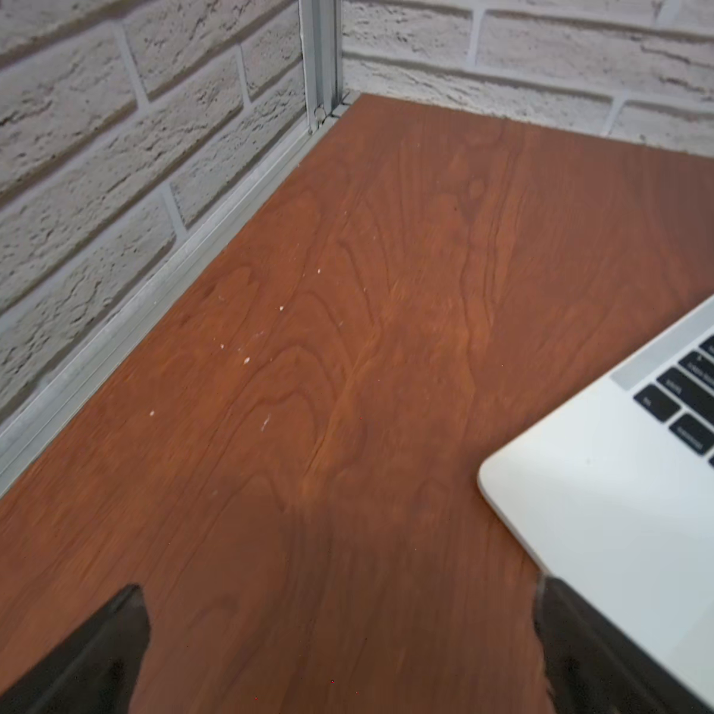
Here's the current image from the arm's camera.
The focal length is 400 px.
- Tell me if the laptop at (x=680, y=513) is further right than the fingers.
- Yes
- Estimate the distance between the camera and the laptop at (x=680, y=513). [cm]
- 17.0cm
